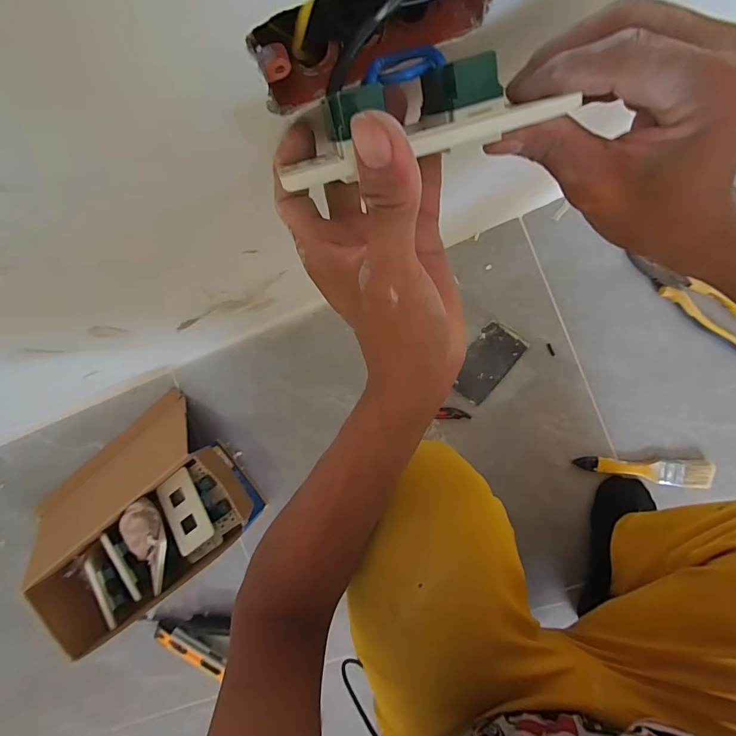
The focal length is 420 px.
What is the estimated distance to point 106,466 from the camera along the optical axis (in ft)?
2.383

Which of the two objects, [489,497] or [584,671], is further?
[584,671]

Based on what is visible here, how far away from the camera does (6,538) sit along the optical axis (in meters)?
0.748

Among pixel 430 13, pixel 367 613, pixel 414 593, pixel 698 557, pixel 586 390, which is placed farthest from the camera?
pixel 586 390

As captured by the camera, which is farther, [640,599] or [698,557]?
[640,599]

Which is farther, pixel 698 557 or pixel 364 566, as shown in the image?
pixel 698 557

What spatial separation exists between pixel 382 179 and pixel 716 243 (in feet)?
0.541

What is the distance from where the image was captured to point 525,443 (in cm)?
63.8

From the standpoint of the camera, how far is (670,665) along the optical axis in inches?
14.05

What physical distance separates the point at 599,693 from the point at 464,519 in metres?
0.246

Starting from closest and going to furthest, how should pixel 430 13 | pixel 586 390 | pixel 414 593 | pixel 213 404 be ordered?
pixel 430 13, pixel 414 593, pixel 586 390, pixel 213 404

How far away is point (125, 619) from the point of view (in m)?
0.665

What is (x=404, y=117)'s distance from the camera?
0.690 feet

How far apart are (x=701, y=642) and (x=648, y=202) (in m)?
0.362

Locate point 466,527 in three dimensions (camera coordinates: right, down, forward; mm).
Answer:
(69, 112, 296)

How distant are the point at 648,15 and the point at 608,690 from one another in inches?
19.28

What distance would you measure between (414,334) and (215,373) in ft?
1.907

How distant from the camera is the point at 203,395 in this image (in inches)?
27.64

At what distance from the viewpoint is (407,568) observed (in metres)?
0.294

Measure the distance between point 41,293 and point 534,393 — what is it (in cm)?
59.2

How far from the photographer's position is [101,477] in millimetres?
728

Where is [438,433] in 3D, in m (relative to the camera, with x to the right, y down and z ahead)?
(0.109, 0.101, 0.648)

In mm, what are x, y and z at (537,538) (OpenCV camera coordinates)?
(258, 260, 642)
